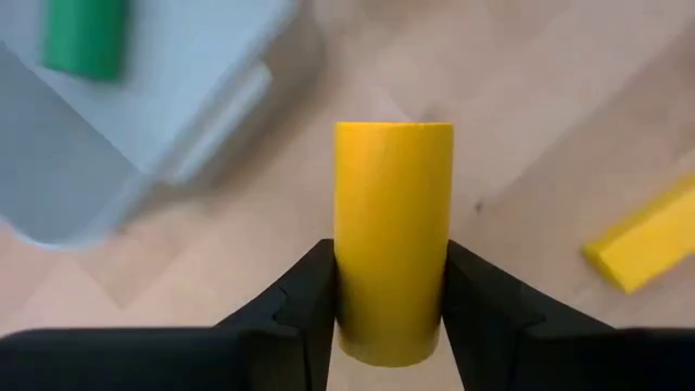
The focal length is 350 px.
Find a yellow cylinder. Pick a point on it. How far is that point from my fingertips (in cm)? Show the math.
Where the fingertips would meet: pixel (382, 260), depth ≈ 11.0 cm
Yellow cylinder: pixel (394, 156), depth ≈ 7.7 cm
Forward = object depth − fingertip depth = 7.7 − 11.0 = -3.3 cm
Right of the fingertips ≈ 0.0 cm
Down from the fingertips ≈ -2.8 cm
Distance = √(forward² + right² + down²) = √((-3.3)² + 0.0² + (-2.8)²) = 4.3 cm
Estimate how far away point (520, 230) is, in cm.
18.3
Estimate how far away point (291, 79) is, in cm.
18.5
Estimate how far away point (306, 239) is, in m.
0.193
